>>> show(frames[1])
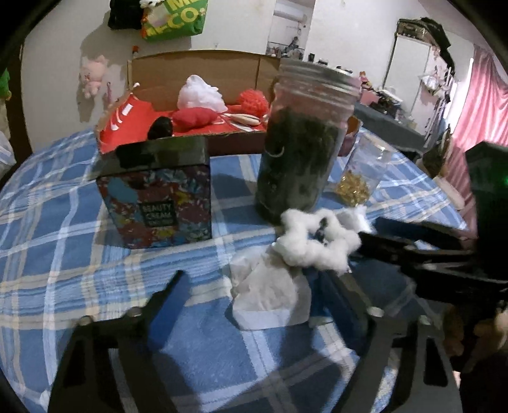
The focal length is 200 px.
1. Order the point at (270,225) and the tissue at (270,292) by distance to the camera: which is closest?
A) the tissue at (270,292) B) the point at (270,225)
A
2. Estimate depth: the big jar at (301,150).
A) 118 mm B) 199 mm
A
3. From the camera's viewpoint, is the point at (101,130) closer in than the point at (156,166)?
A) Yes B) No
B
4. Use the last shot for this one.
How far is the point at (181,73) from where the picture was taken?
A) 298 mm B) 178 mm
A
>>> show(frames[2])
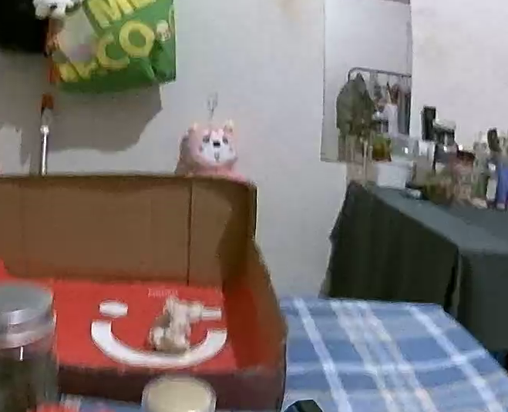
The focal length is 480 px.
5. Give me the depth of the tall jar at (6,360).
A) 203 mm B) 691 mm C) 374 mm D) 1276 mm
A
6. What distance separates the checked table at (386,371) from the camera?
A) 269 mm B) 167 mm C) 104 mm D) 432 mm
D
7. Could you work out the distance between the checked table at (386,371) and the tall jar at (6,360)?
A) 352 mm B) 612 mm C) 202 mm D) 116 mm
A
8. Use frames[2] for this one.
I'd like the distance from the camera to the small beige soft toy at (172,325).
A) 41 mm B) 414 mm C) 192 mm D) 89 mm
B
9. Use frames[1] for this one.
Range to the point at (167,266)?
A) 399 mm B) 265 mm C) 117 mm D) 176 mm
C
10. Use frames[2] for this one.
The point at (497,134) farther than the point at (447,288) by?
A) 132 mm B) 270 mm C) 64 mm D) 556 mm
D
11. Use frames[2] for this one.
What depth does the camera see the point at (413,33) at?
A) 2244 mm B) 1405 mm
B
